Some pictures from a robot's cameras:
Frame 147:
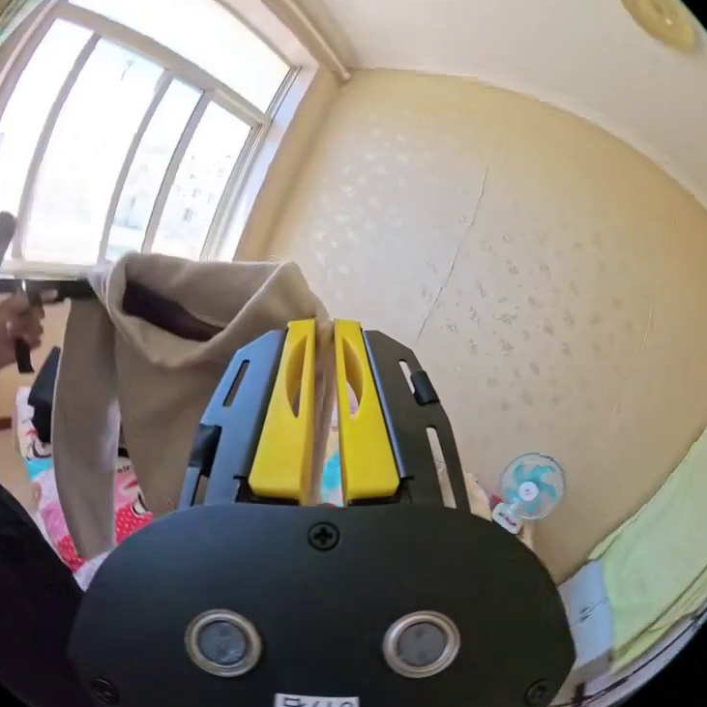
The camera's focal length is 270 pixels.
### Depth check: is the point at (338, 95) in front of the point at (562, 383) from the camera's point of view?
No.

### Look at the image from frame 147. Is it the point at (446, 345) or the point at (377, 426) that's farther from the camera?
The point at (446, 345).

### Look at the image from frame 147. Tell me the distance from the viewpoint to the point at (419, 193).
Approximately 1.56 m.

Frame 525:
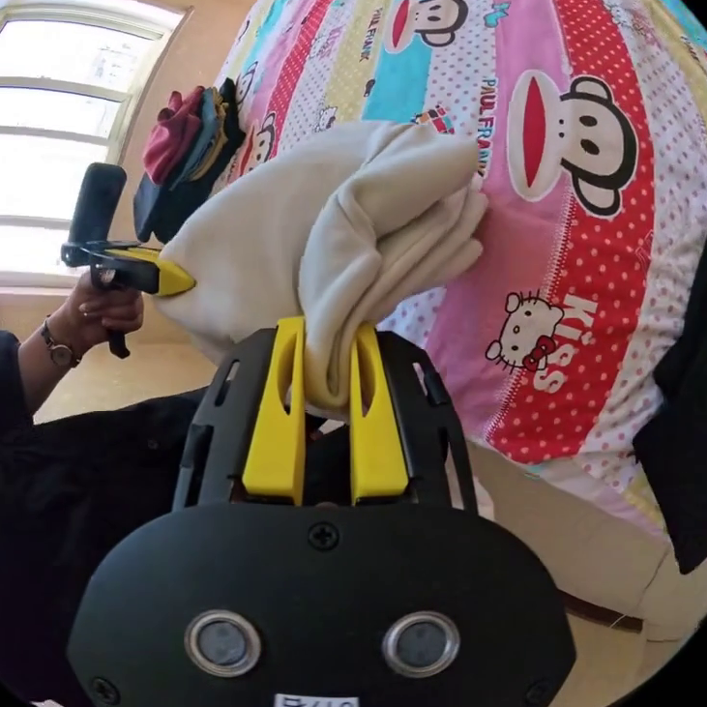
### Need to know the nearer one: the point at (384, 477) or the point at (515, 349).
The point at (384, 477).

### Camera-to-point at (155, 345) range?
Approximately 1.53 m.

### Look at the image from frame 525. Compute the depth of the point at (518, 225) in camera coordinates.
Approximately 0.25 m.

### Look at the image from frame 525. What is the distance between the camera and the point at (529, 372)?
Approximately 0.26 m.

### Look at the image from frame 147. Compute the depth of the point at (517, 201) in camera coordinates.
Approximately 1.31 m.

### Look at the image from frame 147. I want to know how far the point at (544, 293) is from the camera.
Approximately 1.35 m.

